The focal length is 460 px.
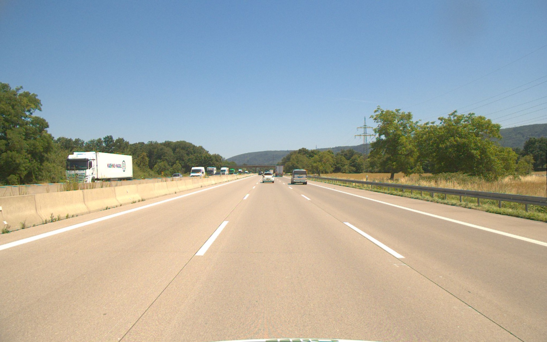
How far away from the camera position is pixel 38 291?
580 cm

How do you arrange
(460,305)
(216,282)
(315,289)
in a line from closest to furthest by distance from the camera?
(460,305) < (315,289) < (216,282)

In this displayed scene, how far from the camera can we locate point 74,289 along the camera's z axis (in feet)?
19.6

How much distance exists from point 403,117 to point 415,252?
224 ft

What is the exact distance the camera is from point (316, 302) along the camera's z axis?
553cm

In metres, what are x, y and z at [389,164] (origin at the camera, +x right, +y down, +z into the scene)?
(17.71, -0.51, 72.83)

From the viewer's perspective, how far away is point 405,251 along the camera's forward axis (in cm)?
913

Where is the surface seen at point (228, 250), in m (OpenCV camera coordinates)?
(-0.98, 1.52, 9.00)

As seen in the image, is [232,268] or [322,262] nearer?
[232,268]

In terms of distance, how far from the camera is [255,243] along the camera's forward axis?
9.89 meters

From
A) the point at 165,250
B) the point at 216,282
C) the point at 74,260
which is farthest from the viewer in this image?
the point at 165,250

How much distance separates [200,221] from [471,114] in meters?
48.8

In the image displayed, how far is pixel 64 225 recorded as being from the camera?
12.9 meters

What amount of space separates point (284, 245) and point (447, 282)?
12.8 ft

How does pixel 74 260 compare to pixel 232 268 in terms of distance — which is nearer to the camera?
pixel 232 268

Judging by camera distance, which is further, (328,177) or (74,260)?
(328,177)

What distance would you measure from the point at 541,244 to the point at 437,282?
5.01 metres

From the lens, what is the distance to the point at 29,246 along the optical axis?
9311 mm

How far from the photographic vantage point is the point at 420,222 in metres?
14.5

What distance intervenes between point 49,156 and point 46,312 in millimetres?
77819

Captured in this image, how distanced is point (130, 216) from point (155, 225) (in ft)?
9.53

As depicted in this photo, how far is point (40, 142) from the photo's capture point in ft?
196

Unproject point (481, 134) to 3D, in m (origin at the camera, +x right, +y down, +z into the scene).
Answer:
(24.02, -3.81, 54.18)
